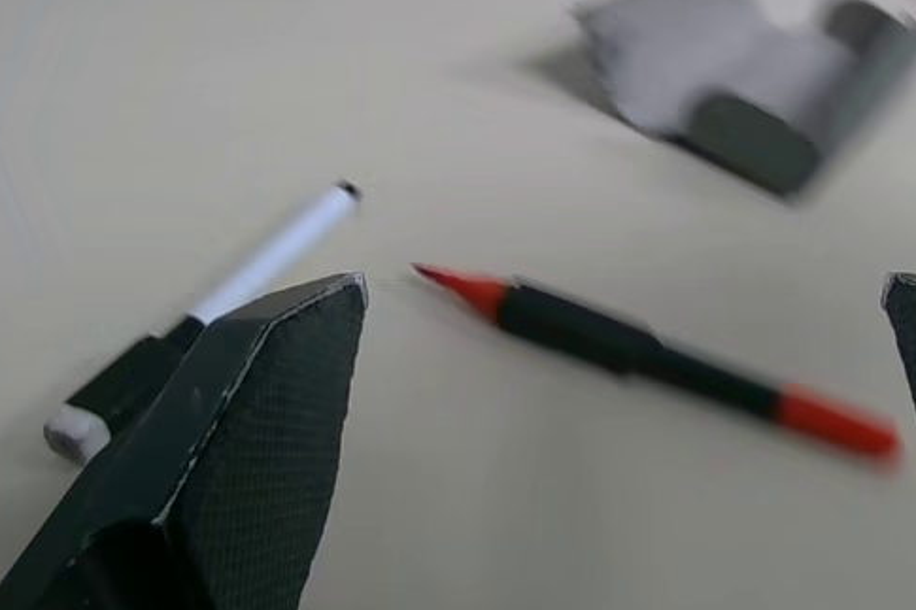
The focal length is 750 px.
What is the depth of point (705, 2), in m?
0.37
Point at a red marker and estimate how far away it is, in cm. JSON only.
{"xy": [529, 312], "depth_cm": 20.9}
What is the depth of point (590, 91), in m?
0.33
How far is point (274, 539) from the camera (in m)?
0.07
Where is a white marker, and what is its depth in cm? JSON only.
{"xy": [123, 391], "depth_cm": 17.1}
